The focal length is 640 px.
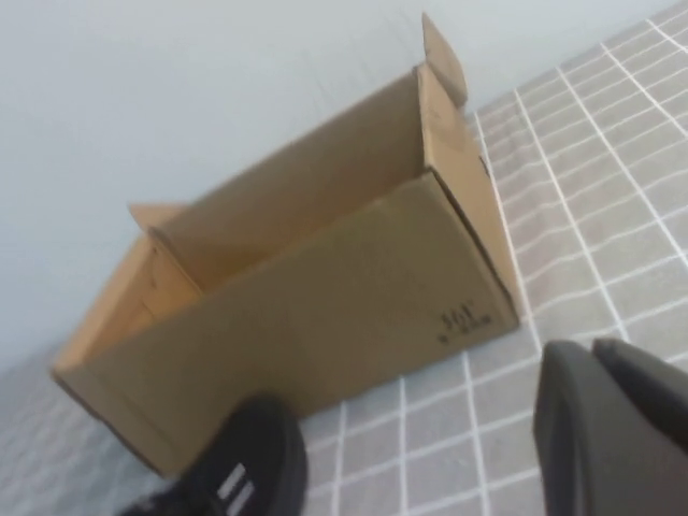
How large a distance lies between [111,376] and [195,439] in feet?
0.269

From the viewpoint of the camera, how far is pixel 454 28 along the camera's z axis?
0.703 meters

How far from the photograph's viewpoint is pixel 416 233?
37.7 centimetres

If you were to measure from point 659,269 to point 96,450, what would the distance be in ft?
1.767

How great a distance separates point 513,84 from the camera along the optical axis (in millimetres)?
738

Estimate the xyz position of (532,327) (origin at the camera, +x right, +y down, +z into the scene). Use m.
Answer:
(0.128, 0.040, 0.420)

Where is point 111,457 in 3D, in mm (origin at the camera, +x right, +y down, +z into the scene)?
(-214, 184, 625)

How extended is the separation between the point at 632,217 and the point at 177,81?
0.521m

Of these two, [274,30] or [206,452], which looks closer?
[206,452]

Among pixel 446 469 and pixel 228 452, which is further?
pixel 228 452

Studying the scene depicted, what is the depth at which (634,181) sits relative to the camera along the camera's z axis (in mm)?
481

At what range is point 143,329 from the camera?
17.18 inches

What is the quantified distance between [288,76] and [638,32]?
37.2 cm

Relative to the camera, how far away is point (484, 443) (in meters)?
0.371

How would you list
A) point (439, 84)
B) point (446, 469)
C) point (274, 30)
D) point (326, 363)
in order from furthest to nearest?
1. point (274, 30)
2. point (439, 84)
3. point (326, 363)
4. point (446, 469)

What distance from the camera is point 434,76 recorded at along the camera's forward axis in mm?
533

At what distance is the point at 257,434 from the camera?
450 mm
